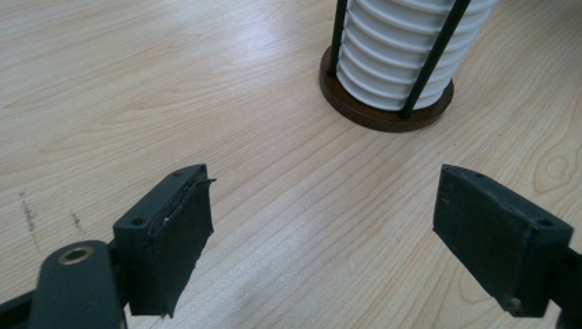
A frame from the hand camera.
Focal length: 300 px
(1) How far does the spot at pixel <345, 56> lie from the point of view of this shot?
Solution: 21.1 centimetres from the camera.
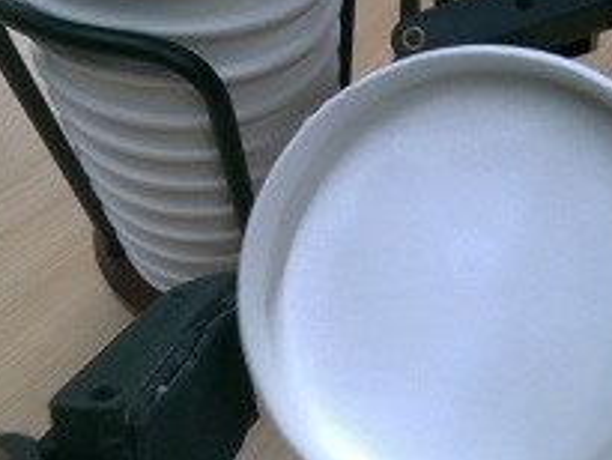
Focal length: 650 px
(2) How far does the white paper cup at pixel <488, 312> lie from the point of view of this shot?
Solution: 7.7 centimetres from the camera.
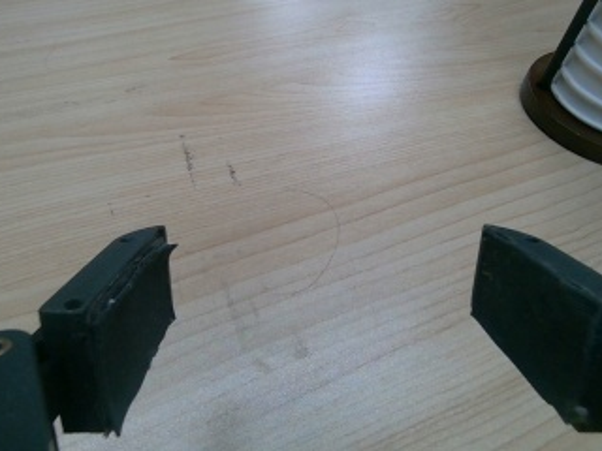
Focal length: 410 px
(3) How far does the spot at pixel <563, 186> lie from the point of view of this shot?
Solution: 22.2 centimetres from the camera.
